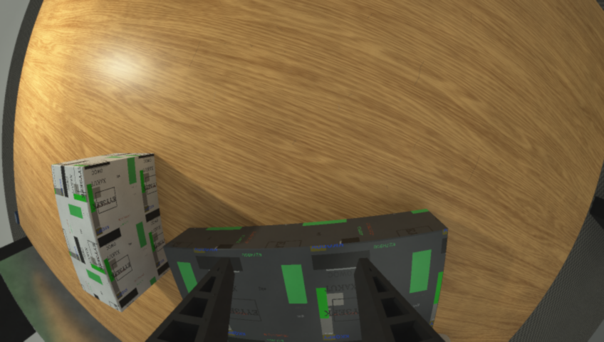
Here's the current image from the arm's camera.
Query: What distance separates the box at (x=313, y=271) from the camera?
Result: Close to 16 cm.
Query: how far between point (x=342, y=229) and the box at (x=313, y=271)
Result: ~4 cm
Query: What distance separates point (x=286, y=53) from the camera?
Result: Roughly 19 cm from the viewpoint.
Query: Point (x=214, y=194) farther than point (x=305, y=60) by?
Result: Point (x=214, y=194) is 3 cm farther back.
Query: What's the camera depth reading for point (x=456, y=145)?
Result: About 18 cm from the camera.
Query: For point (x=342, y=229) and point (x=48, y=172), which is farther from the camera?
Result: Point (x=48, y=172) is deeper.
Query: Report the depth value at point (x=493, y=290).
Result: Roughly 20 cm.
Query: Between point (x=493, y=290) and point (x=48, y=172), what's the distance?
Result: 72 cm
